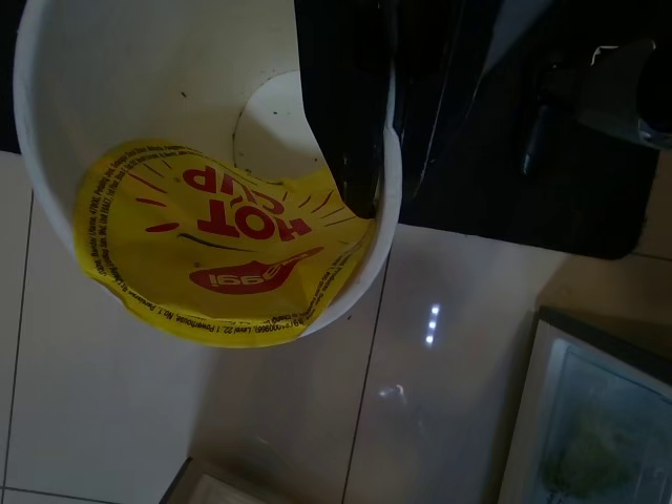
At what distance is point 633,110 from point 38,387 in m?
0.93

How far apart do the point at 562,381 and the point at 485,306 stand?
15.8 centimetres

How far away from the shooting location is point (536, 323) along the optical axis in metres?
0.70

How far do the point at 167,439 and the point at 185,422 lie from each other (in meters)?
0.04

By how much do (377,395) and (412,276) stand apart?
0.707ft

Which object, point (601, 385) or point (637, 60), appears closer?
point (637, 60)

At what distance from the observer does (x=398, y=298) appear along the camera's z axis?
2.291 feet

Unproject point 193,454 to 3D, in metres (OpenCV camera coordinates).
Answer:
(-0.245, 0.337, 0.723)

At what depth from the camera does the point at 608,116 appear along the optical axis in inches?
18.19

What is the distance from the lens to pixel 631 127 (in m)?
0.43

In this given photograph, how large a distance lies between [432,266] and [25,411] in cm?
72.8

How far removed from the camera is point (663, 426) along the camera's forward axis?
0.58 m

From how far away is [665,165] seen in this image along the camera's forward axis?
66.1 centimetres

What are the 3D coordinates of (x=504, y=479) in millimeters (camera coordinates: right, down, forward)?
(291, 373, 706)

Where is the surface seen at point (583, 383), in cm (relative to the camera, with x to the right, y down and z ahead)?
(36.6, 18.1, 60.8)

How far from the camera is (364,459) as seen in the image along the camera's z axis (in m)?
0.74

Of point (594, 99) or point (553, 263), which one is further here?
point (553, 263)

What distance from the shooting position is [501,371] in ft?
2.33

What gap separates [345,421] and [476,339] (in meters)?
0.27

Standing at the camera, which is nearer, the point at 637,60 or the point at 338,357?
the point at 637,60

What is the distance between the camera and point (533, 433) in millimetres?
638
